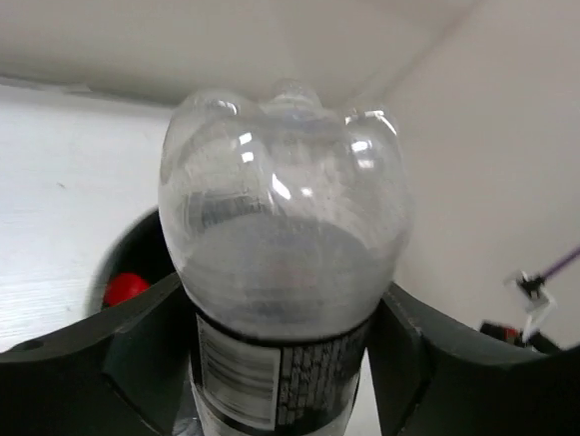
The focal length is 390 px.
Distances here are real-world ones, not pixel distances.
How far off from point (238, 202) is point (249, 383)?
0.050m

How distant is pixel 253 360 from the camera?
0.329 feet

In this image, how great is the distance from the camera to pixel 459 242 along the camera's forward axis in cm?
82.3

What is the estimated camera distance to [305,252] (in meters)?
0.092

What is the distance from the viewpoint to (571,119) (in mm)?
659

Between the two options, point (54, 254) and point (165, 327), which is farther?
point (54, 254)

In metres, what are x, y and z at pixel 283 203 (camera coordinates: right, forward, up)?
(-0.002, 0.091, 0.003)

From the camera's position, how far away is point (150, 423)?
97 mm

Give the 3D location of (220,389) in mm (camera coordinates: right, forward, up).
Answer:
(-20, 110, -49)

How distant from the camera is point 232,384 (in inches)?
4.19

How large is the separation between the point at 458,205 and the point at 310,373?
800 millimetres

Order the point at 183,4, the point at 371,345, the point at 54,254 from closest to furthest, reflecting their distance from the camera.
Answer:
1. the point at 371,345
2. the point at 54,254
3. the point at 183,4

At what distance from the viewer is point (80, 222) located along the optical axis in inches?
21.02

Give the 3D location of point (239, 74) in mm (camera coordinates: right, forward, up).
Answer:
(-94, 731, 264)

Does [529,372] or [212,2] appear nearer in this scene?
[529,372]

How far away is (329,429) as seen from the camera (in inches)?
4.76

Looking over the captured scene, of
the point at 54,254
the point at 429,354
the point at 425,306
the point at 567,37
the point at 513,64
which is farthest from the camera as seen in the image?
the point at 513,64

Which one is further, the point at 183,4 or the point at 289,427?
the point at 183,4

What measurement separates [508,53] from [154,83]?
2.125ft

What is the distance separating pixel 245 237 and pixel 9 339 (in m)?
0.472

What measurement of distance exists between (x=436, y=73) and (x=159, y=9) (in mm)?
578

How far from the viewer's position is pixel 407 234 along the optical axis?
2.922ft

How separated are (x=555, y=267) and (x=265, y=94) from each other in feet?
2.087
